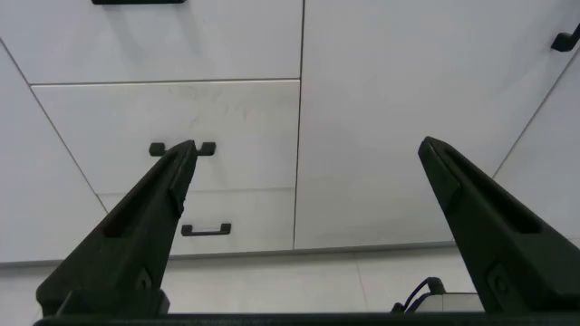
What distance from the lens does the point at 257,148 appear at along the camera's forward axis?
0.49m

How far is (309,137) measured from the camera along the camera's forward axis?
1.581 ft

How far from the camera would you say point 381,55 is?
1.317ft

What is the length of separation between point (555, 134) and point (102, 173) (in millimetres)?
808

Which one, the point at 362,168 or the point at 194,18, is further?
the point at 362,168

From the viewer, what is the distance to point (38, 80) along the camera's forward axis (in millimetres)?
401

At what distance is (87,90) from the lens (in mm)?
412

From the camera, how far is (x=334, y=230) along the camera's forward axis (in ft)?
2.14

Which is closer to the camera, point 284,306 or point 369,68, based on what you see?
point 369,68

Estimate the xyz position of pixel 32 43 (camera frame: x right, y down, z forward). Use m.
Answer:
(-0.324, -0.156, 0.371)

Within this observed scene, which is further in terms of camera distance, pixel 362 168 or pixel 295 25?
pixel 362 168

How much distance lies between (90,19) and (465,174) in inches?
17.04

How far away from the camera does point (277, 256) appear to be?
788mm

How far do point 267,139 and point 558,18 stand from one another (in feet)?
1.42

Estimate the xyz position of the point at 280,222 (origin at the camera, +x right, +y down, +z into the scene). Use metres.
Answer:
(-0.016, 0.117, 0.621)

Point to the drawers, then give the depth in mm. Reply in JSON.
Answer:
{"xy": [172, 118], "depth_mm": 446}

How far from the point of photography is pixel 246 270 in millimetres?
760

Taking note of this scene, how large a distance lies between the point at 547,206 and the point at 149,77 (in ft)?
2.79
